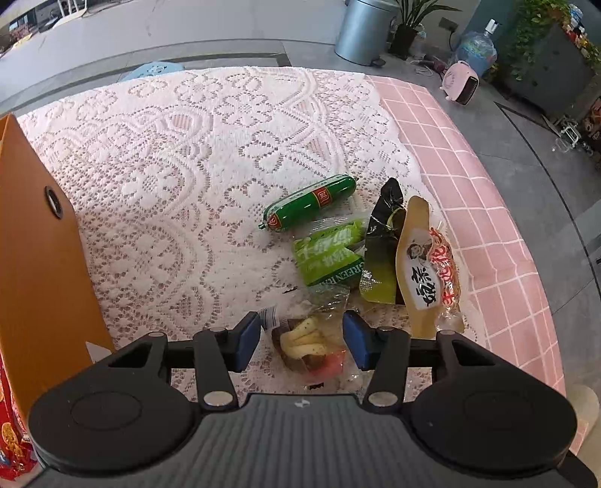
The distance between the camera and pixel [526, 267] comes out to 10 inches.
Pixel [219, 204] appears at a camera distance of 9 inches.
Pixel [216, 311] appears at a camera distance of 7 inches.
The actual distance between pixel [526, 267] and pixel [280, 126] is close to 13 inches.
